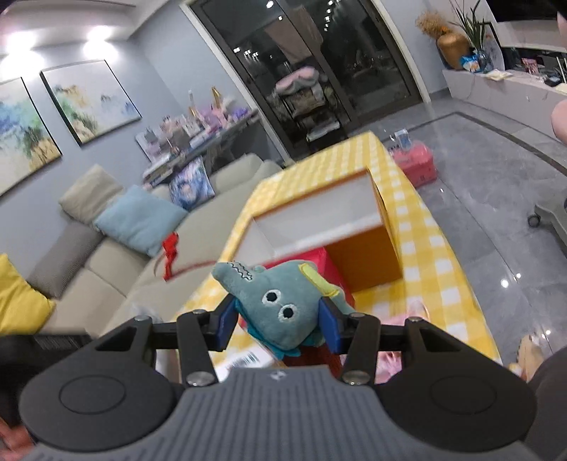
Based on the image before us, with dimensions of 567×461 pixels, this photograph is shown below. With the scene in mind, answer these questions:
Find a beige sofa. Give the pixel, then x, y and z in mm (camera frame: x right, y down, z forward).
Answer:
(117, 255), at (-833, 86, 1176)

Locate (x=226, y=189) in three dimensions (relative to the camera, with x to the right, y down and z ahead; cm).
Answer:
(-31.9, -29.3, 153.6)

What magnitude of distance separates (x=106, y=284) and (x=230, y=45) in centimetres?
252.2

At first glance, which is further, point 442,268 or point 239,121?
point 239,121

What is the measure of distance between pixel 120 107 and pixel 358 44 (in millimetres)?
2331

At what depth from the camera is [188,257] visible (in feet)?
3.187

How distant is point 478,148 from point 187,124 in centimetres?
225.4

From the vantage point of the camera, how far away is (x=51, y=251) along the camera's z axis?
966 mm

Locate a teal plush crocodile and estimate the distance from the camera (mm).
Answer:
[274, 301], 136 mm

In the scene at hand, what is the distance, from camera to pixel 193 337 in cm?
8.3

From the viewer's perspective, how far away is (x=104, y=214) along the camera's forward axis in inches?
47.38

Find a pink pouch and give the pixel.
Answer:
(400,319)

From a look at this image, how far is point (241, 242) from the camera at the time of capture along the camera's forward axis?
21.24 inches

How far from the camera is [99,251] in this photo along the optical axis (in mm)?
1136

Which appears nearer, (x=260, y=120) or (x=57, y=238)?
(x=57, y=238)

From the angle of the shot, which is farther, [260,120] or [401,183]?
[260,120]

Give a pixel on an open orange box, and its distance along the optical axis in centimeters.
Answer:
(340, 227), 58.3 centimeters

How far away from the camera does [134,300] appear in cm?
93.5

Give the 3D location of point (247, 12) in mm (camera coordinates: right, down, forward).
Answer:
(-333, -2310, 1958)

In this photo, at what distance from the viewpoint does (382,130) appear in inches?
84.20

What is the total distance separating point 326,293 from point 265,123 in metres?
2.761
